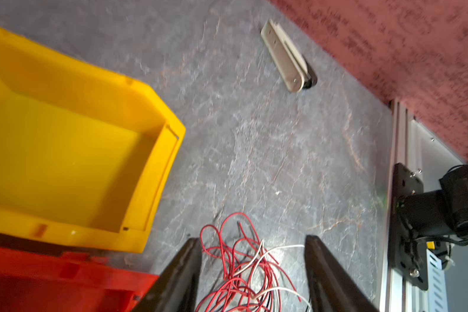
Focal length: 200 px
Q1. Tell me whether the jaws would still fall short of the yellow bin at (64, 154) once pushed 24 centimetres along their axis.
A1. Nope.

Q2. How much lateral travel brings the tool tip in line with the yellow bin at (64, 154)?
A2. That's 185 millimetres left.

